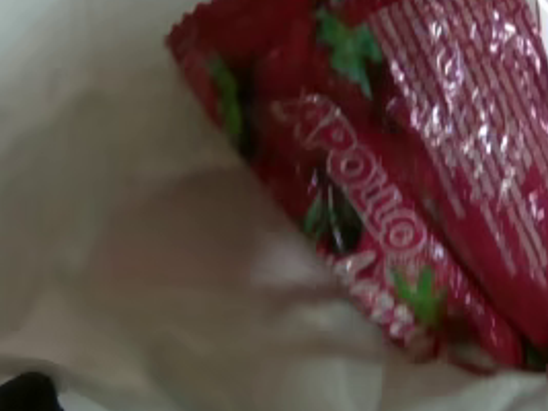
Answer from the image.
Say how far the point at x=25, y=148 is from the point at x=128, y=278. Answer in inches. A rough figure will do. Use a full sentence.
Between the point at x=25, y=148 and the point at x=128, y=278, the distance is 1 in.
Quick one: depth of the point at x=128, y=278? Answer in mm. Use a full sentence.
The estimated depth of the point at x=128, y=278 from the camera is 125 mm.
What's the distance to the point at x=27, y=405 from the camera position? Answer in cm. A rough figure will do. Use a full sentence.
The distance from the camera to the point at x=27, y=405 is 9 cm.
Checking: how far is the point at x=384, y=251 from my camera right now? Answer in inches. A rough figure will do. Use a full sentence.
The range from the camera to the point at x=384, y=251 is 4 in.
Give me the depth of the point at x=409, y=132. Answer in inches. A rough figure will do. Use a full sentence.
Along the camera's viewing axis, the point at x=409, y=132 is 4 in out.
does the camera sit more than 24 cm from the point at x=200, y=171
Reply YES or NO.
NO
